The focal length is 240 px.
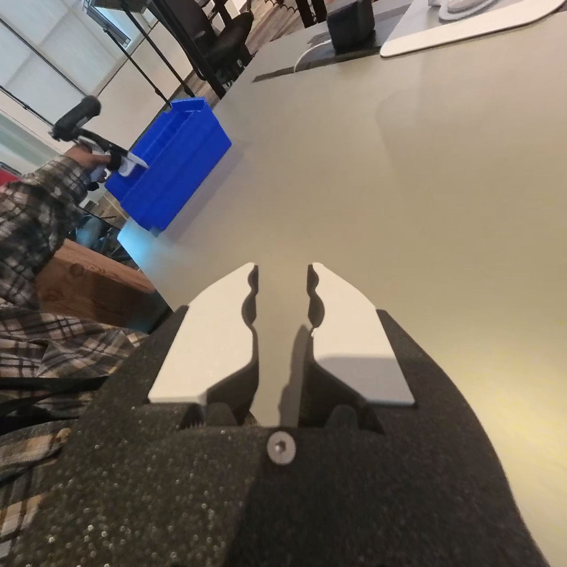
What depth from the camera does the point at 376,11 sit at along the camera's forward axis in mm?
487

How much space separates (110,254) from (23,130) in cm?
272.5

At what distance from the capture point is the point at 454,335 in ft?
0.66

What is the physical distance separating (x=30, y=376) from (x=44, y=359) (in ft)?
0.09

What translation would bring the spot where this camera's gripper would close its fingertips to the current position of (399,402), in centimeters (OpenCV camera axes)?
(3.1, 4.1, -8.1)

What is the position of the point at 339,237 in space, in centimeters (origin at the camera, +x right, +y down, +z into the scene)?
(7.1, -5.8, 30.1)

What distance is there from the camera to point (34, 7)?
120.72 inches

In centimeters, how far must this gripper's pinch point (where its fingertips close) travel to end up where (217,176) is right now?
48.2

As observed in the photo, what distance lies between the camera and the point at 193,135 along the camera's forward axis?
1.650 ft

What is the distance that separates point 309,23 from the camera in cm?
206.3

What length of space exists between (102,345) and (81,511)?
0.44 metres

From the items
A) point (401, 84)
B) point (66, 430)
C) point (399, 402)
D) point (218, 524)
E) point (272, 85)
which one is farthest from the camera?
point (272, 85)

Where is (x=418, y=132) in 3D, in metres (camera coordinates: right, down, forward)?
(0.175, -0.194, 0.307)

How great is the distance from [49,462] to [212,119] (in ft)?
2.00

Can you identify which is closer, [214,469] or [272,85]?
[214,469]

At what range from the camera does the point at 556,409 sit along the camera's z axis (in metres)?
0.16

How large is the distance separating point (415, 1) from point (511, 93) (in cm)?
33.4

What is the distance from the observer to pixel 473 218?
0.23 metres

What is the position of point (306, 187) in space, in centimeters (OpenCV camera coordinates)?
(3.6, -15.1, 37.3)

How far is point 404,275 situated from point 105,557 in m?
0.26

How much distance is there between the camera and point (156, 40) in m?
3.88

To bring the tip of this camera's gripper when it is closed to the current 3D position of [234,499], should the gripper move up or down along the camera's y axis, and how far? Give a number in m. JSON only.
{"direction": "down", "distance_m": 0.048}

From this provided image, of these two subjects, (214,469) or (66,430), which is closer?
(214,469)

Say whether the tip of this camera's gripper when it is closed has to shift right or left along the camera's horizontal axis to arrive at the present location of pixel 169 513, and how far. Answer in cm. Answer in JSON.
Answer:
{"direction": "left", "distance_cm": 1.9}

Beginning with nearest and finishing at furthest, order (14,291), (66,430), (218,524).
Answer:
1. (218,524)
2. (66,430)
3. (14,291)

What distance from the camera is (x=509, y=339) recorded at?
0.18 m

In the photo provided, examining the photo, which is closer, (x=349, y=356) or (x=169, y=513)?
(x=169, y=513)
